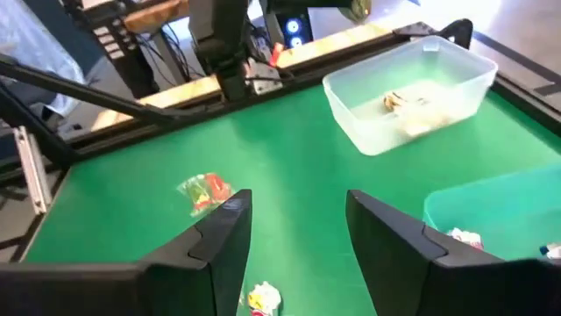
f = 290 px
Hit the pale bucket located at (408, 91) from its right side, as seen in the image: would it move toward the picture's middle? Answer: yes
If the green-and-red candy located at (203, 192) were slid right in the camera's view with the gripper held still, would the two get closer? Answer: yes
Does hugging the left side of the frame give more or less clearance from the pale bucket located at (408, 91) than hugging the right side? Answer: more
